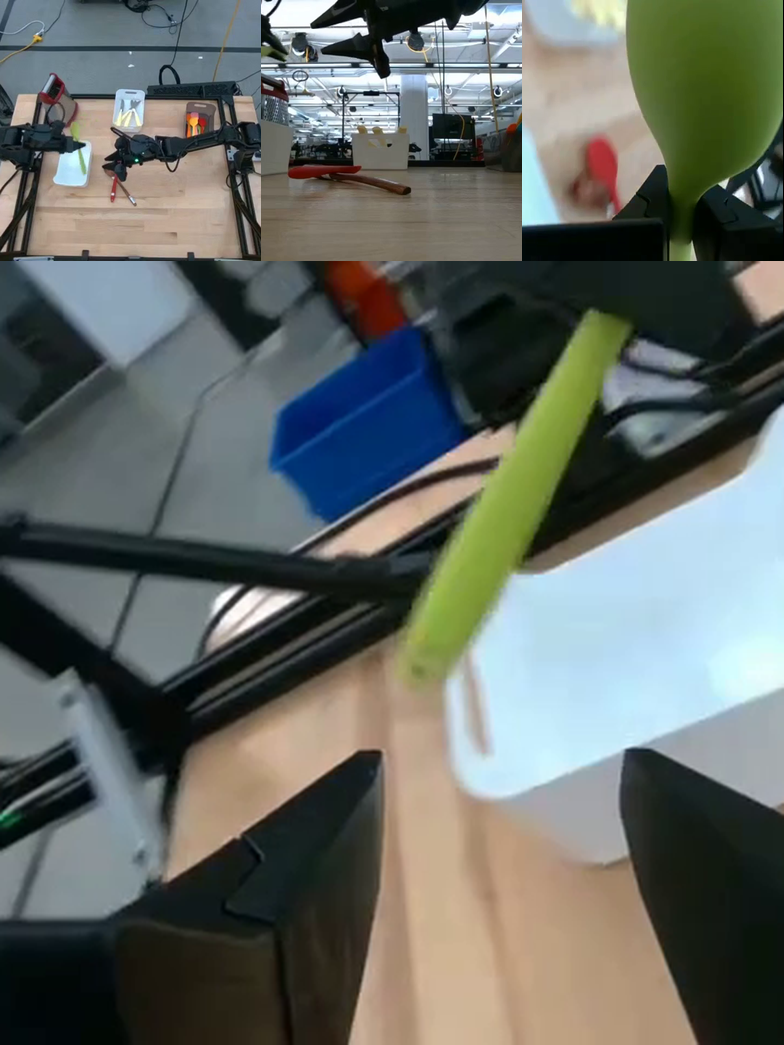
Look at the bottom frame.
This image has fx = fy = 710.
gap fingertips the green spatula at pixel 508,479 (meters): 0.086
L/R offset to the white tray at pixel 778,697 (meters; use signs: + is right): 0.099
